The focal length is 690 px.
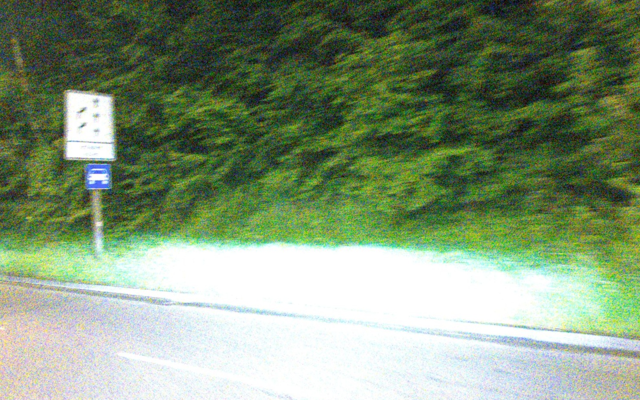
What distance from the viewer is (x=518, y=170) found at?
13940 millimetres

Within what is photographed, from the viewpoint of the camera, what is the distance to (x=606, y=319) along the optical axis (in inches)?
321

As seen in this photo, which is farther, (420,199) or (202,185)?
(202,185)

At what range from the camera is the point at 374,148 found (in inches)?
555

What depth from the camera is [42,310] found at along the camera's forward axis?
39.2 feet

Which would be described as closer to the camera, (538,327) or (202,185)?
(538,327)

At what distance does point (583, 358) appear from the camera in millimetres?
7366

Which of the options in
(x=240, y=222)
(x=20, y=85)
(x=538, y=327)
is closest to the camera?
(x=538, y=327)

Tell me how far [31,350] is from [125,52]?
13.2m

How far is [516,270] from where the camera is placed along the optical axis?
10.9m

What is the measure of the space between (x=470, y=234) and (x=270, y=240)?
4677 mm

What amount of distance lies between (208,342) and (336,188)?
294 inches

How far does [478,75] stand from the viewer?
11.9m

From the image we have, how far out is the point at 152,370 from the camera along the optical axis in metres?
7.05

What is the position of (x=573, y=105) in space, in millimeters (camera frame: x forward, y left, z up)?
(10849, -3932, 1391)

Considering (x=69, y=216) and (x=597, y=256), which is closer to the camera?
(x=597, y=256)

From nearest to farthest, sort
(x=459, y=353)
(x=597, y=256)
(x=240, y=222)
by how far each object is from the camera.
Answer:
(x=459, y=353) < (x=597, y=256) < (x=240, y=222)

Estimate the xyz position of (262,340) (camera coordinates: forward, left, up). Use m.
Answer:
(8.78, 0.73, -1.71)

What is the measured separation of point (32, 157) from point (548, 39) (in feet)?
64.3

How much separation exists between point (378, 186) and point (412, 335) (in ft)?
14.6

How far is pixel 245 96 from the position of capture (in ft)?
57.2

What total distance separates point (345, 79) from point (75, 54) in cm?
1216

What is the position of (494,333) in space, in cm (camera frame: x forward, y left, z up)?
(875, -220, -161)
